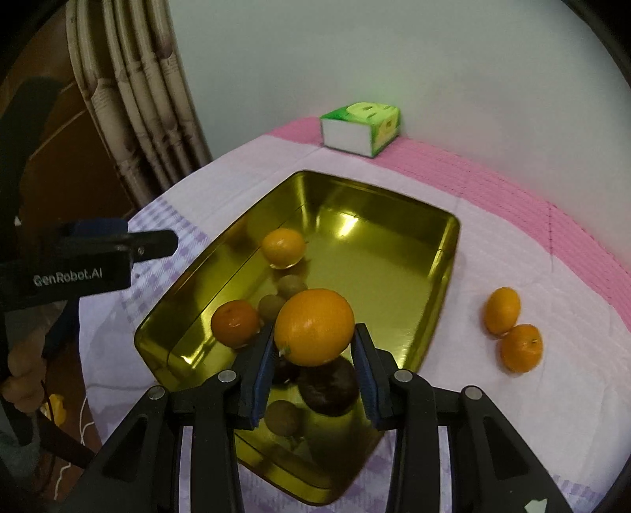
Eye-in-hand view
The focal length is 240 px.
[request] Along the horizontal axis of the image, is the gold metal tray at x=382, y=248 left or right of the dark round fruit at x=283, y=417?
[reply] Right.
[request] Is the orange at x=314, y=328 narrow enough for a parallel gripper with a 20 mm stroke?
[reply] Nope.
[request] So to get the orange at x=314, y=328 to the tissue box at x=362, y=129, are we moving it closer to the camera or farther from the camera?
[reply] Farther.
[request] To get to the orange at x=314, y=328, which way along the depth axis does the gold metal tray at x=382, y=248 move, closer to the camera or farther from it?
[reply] Closer.
